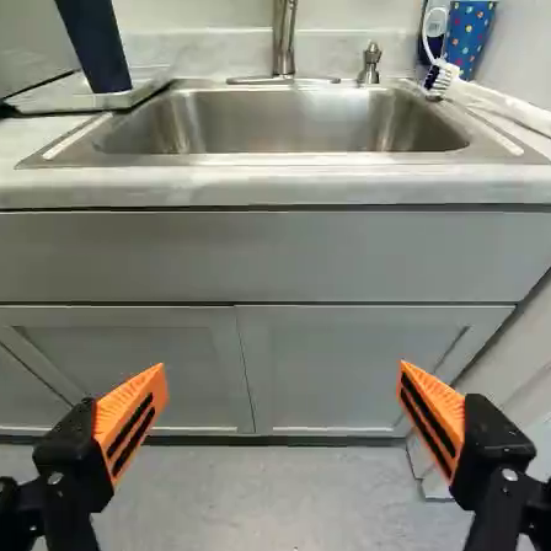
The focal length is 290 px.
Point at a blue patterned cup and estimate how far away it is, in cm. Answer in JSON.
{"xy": [467, 32], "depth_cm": 58.9}
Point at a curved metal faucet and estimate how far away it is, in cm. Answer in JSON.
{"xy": [285, 37], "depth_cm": 67.8}
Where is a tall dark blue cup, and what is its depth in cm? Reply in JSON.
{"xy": [92, 46], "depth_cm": 46.2}
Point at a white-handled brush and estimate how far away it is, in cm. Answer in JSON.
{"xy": [508, 108], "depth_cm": 44.3}
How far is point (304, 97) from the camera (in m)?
0.657
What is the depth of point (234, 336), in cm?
52.6
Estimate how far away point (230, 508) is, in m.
0.850
